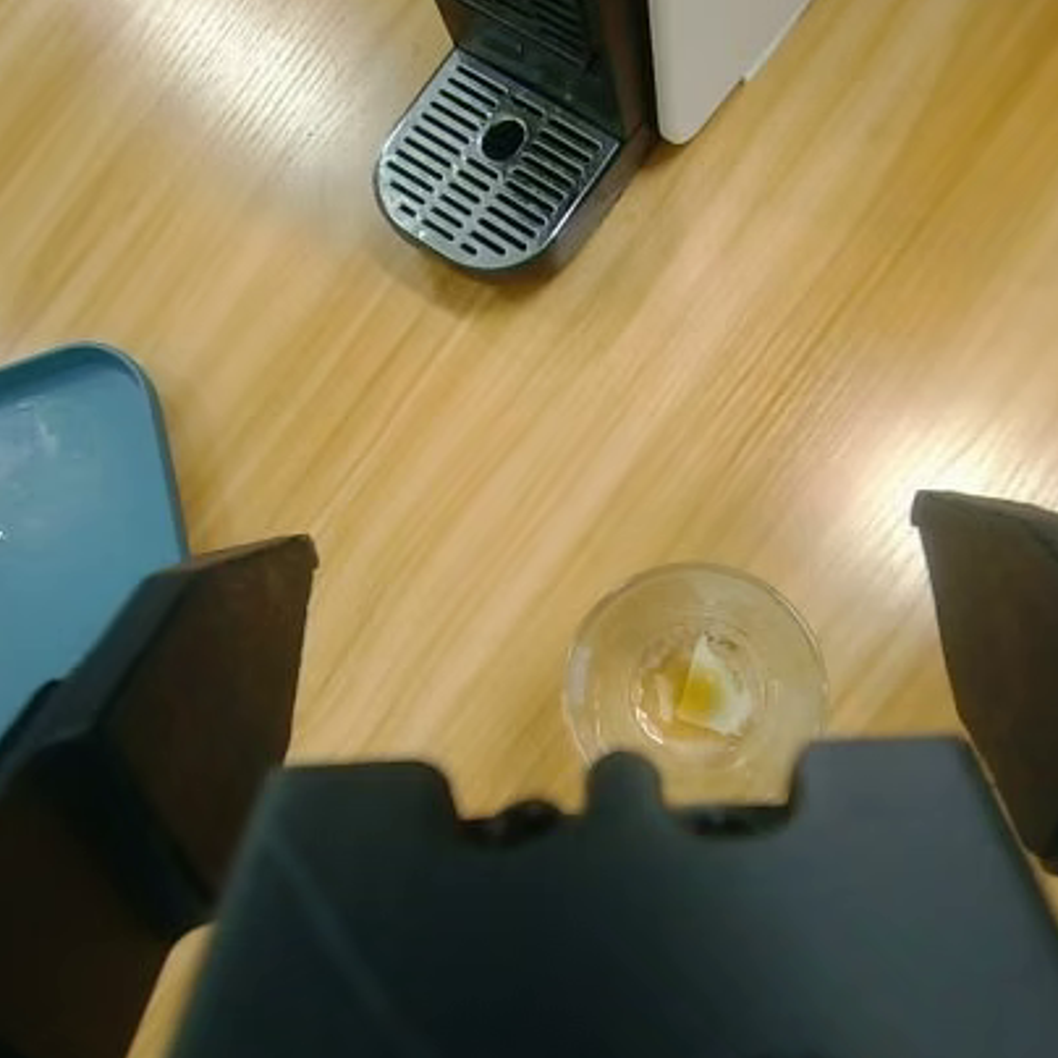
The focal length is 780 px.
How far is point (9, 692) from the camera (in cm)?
31.9
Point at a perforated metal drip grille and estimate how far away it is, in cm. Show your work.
Pixel: (485, 168)
Endpoints: (435, 250), (534, 96)
Apparent size = sqrt((534 - 435)^2 + (250 - 96)^2) = 183 px
True size: about 7.1 cm
Distance = focal length * true size / apparent size = 780 * 7.1 / 183 = 30.3 cm
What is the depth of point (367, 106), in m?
0.337
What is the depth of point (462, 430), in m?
0.312
